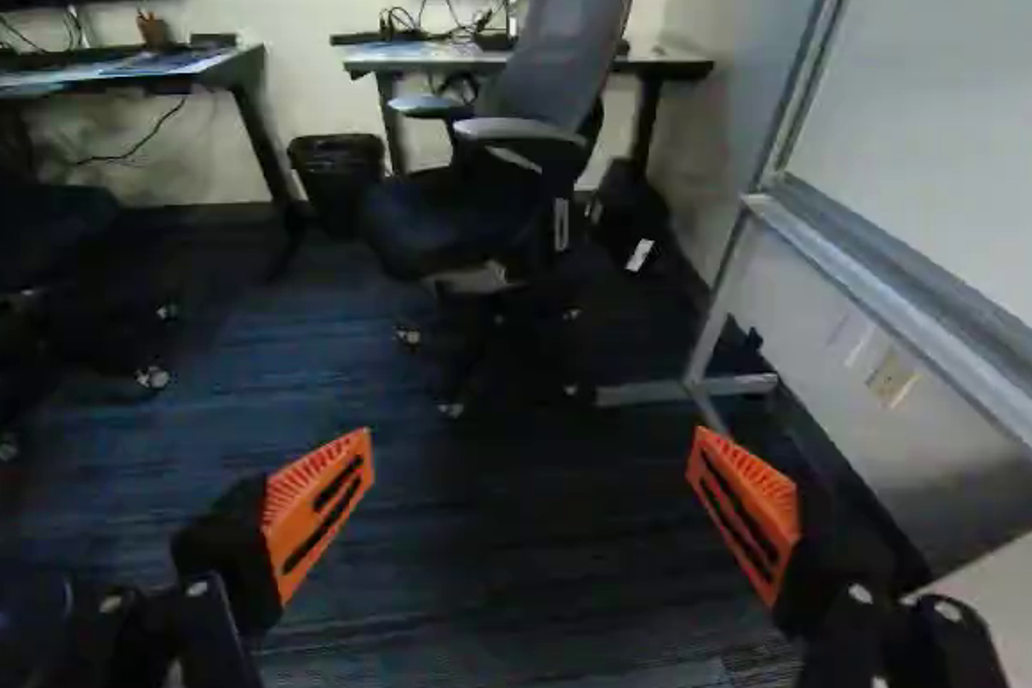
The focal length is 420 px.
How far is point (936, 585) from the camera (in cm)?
68.8
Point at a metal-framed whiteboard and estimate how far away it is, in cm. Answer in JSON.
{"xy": [988, 129], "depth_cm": 45.6}
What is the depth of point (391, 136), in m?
1.849
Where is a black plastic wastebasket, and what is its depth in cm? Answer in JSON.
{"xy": [337, 177], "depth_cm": 184.1}
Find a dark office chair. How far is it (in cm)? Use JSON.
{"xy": [574, 49], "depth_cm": 89.9}
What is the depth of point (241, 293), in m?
1.683
